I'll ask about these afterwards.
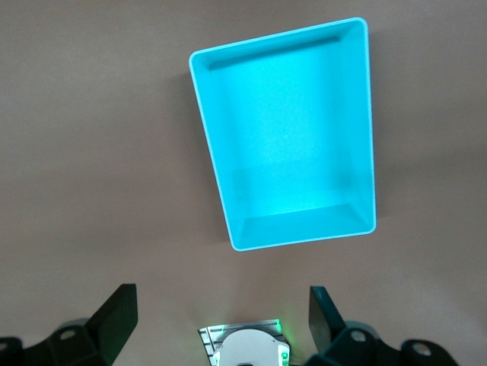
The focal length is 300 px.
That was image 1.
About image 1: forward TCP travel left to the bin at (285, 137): 38.4 centimetres
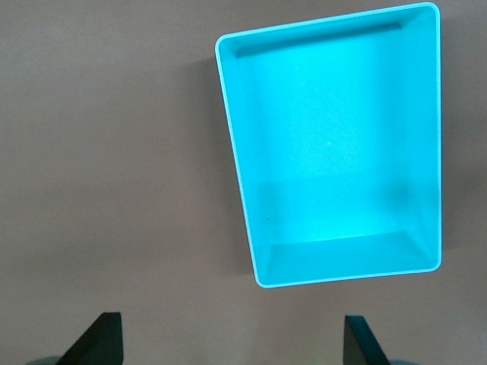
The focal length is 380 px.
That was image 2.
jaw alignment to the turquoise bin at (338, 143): 12.3 centimetres to the right / 7.4 centimetres up
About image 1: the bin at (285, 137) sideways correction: 8.8 centimetres to the right
